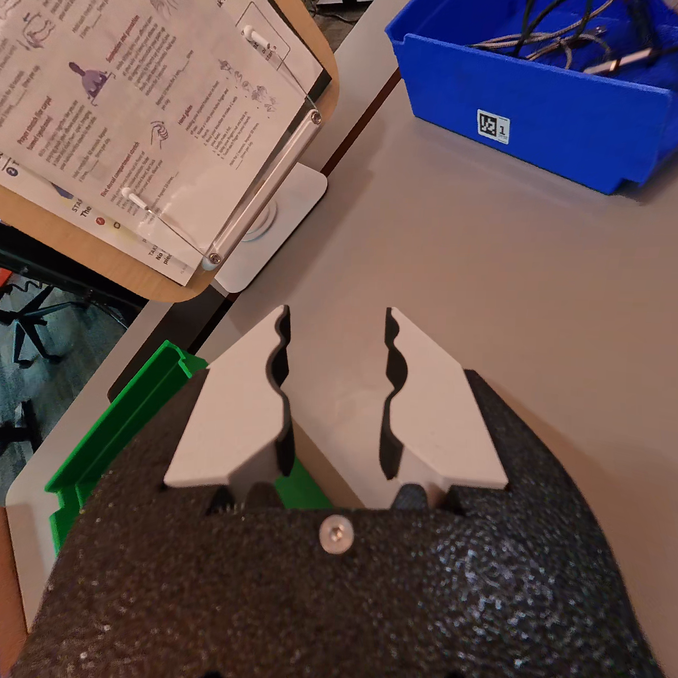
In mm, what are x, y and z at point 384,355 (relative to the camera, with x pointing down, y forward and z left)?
(18, 311, -50)

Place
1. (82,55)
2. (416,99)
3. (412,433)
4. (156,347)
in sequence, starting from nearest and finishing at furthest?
1. (412,433)
2. (82,55)
3. (416,99)
4. (156,347)

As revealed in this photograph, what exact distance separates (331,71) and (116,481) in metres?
0.424

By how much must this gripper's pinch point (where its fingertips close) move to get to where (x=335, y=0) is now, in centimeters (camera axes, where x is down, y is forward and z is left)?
(-219.0, 170.0, 2.0)

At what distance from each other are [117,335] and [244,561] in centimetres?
220.2

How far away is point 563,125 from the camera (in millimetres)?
247

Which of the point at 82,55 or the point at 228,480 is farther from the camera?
the point at 82,55

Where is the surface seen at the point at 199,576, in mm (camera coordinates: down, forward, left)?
(37, 45, 22)

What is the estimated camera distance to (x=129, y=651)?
0.038 meters

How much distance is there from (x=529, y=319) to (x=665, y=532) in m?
0.173

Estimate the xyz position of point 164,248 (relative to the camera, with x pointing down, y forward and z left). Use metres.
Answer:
(-0.091, 0.288, 0.177)

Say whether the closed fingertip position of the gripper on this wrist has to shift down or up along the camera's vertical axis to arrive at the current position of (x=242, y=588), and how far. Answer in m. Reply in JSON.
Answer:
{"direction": "down", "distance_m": 0.053}

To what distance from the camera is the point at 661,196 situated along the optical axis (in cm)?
25.3

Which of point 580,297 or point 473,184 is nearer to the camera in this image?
point 580,297

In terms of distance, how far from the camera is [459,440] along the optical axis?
2.79 inches

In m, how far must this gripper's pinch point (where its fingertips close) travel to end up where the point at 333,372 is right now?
0.184

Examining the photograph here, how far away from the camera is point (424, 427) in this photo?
74 millimetres

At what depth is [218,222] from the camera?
11.80 inches

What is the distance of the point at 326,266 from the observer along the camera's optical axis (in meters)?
0.378

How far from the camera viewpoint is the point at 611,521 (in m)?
0.206

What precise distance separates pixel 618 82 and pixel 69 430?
79.3cm

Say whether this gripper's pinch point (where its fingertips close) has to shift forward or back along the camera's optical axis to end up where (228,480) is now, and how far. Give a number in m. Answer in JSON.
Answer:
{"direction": "back", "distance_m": 0.090}

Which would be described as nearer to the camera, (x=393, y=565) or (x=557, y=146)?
(x=393, y=565)

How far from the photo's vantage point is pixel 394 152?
389 mm

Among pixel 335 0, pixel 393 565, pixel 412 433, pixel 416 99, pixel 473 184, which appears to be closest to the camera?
pixel 393 565

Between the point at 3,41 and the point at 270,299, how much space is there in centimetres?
29.4

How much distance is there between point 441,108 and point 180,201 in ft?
1.050
